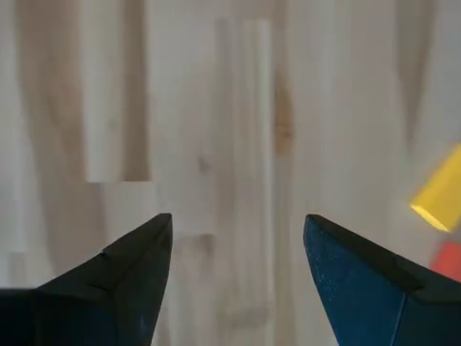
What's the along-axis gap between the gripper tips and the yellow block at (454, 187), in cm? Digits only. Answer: 11.0
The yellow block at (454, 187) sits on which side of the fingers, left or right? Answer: right
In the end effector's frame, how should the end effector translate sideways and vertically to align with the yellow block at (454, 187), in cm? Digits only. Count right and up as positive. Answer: 16.2, -2.9
